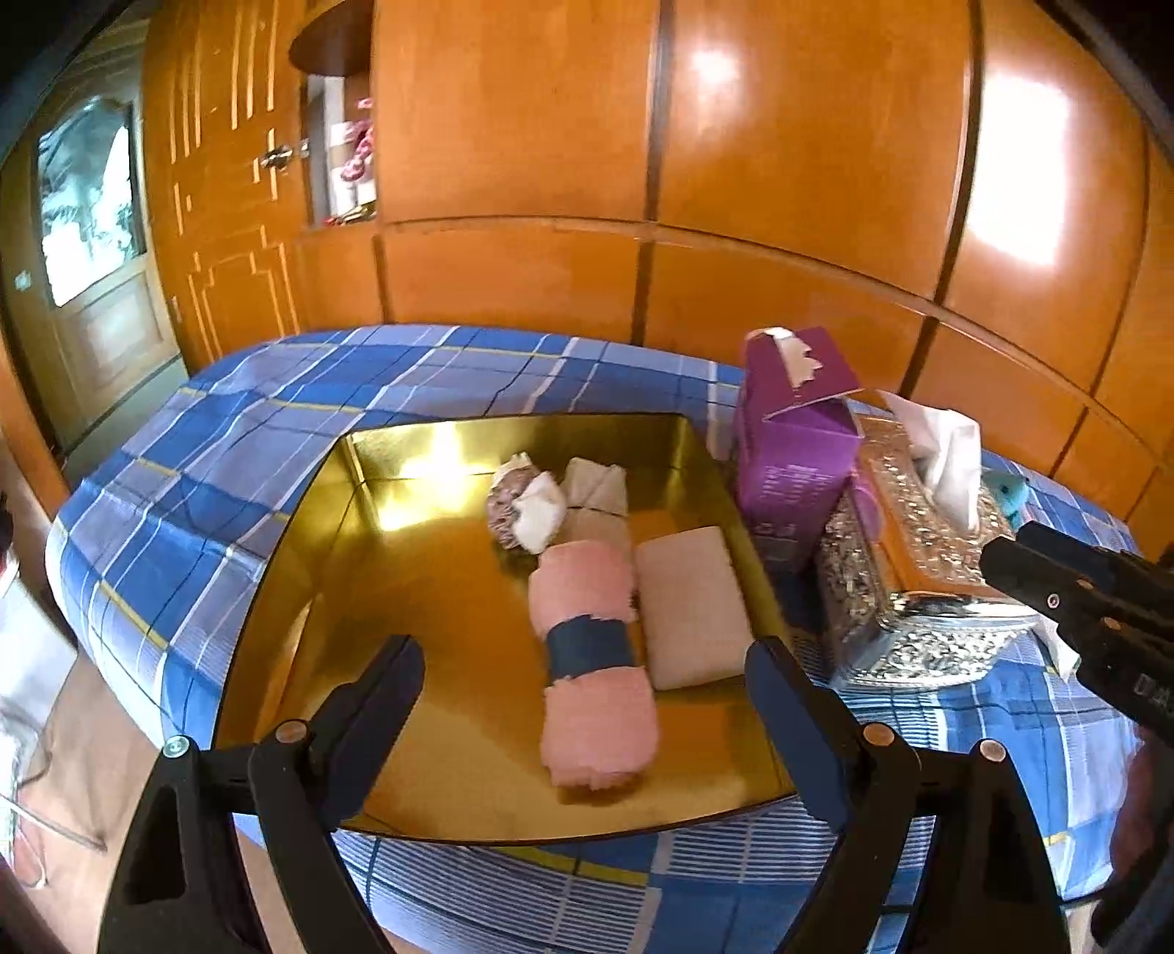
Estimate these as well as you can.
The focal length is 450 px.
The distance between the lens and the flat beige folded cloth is 9.4 inches.
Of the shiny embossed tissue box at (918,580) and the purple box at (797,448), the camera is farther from the purple box.
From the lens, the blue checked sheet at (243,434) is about 15.7 inches away.
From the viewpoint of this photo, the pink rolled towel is 8.0 inches away.
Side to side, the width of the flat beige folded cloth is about 2.2 inches.
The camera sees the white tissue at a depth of 7.8 inches.
